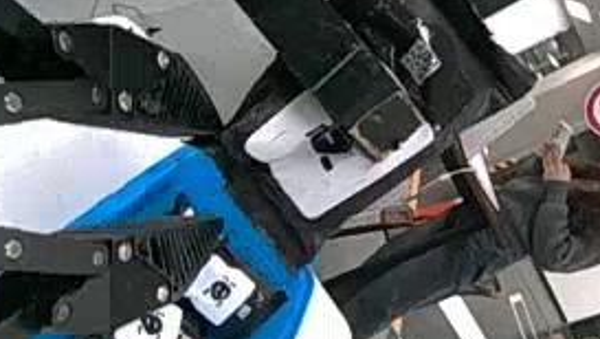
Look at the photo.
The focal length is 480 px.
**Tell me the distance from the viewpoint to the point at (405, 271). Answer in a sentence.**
Relative to the camera, the point at (405, 271) sits at a depth of 5.1 feet.

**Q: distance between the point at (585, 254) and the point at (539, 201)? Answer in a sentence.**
Between the point at (585, 254) and the point at (539, 201), the distance is 0.7 feet.

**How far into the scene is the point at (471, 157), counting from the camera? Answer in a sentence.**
The picture puts the point at (471, 157) at a depth of 4.4 feet.

